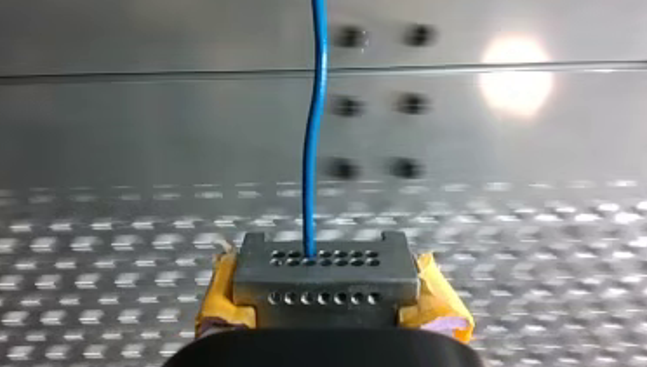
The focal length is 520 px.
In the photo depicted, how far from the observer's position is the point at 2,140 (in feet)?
0.803

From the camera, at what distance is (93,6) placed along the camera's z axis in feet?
0.760

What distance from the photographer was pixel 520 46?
238mm

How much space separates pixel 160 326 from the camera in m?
0.269

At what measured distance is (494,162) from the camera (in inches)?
9.88

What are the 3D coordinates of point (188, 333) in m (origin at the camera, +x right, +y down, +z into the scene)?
(-0.070, 0.078, 0.270)

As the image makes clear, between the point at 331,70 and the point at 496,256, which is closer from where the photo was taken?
the point at 331,70

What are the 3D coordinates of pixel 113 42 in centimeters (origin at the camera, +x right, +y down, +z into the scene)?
(-9.4, -6.3, 23.5)

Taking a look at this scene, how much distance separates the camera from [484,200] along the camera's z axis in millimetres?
256

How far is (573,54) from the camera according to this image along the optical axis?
9.42 inches

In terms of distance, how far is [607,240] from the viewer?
0.860 ft

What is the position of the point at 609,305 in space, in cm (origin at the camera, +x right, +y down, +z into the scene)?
(14.7, 6.3, 27.1)

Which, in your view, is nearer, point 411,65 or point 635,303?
point 411,65

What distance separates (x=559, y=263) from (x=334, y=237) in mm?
113

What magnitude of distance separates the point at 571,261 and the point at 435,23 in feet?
0.447

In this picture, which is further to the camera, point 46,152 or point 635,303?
point 635,303

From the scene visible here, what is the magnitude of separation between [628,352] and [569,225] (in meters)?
0.082

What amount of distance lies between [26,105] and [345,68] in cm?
14.7

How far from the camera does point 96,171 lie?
0.817 ft

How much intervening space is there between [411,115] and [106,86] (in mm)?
140

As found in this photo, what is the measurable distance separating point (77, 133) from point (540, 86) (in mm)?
215
